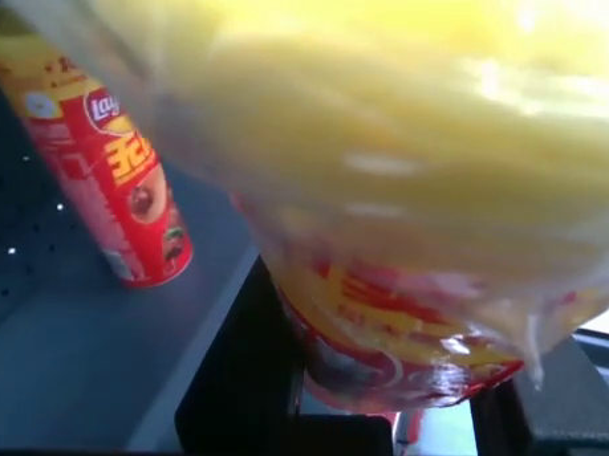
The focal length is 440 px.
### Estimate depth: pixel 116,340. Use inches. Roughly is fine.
13 inches

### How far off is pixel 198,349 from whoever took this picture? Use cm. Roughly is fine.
32 centimeters

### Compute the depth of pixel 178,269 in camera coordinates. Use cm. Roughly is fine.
37 centimeters

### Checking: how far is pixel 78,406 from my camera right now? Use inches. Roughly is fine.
12 inches

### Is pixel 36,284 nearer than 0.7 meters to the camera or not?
Yep

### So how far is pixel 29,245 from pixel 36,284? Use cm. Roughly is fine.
3 centimeters

